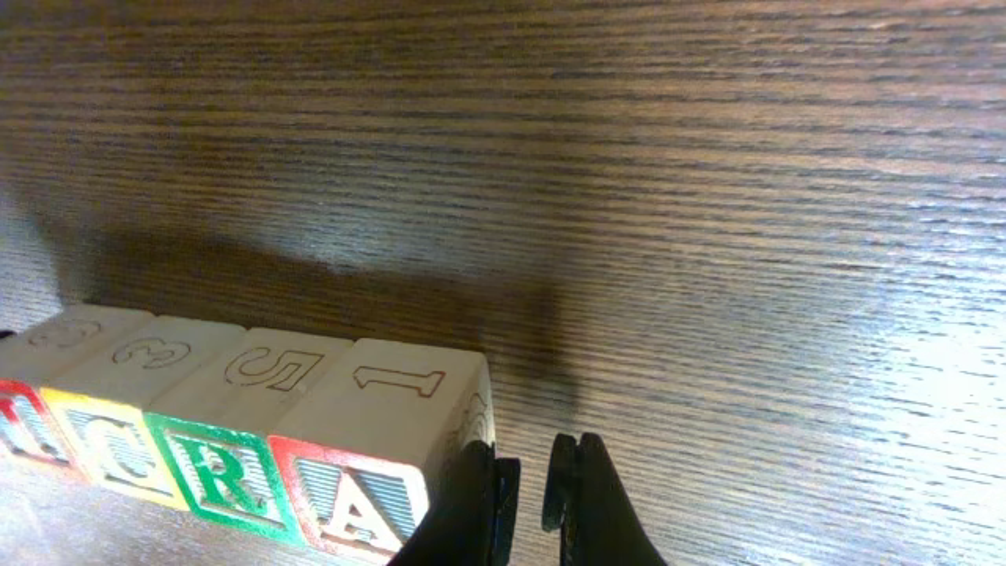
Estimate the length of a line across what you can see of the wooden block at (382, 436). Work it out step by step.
Physical span: about 4.5 cm
Edge pixels: (302, 527), (460, 350)
Apparent span = sqrt((460 - 302)^2 + (527 - 350)^2) = 237 px
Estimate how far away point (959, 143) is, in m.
0.06
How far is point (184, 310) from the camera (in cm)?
12.6
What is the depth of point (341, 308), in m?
0.11
